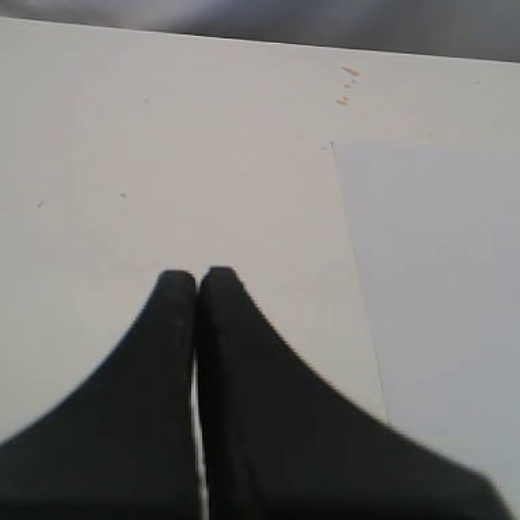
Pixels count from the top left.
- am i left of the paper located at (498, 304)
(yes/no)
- Yes.
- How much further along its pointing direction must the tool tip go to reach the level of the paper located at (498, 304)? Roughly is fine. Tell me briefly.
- Around 25 cm forward.
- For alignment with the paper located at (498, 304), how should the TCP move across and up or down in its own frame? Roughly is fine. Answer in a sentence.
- The gripper should go 18 cm right and 15 cm down.
